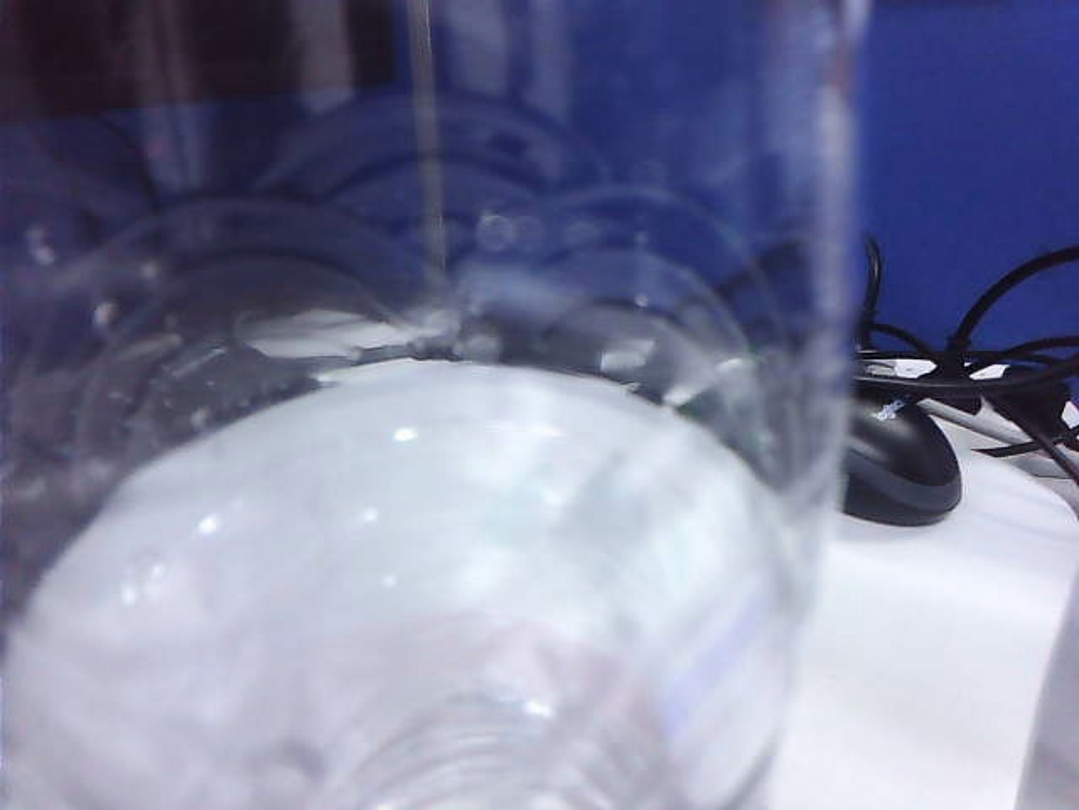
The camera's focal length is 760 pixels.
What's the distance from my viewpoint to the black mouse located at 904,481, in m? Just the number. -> 0.264
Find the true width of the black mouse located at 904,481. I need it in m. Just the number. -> 0.040
